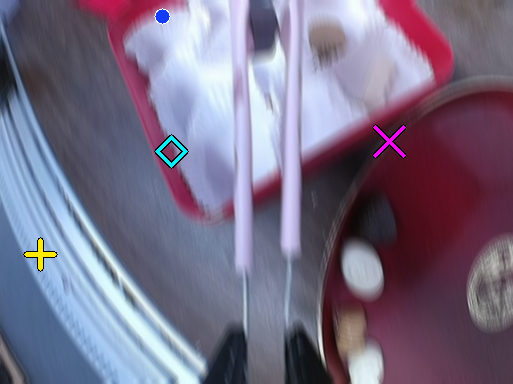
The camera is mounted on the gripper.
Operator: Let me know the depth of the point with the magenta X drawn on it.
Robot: around 15.2 centimetres
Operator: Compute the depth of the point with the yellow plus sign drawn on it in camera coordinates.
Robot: around 24.6 centimetres
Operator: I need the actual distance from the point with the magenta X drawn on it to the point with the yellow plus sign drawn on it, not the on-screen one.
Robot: around 35.5 centimetres
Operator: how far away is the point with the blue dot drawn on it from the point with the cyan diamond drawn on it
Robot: around 12.6 centimetres
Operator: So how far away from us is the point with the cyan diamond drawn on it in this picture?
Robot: around 17.9 centimetres
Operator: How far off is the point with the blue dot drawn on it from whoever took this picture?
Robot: around 19.5 centimetres
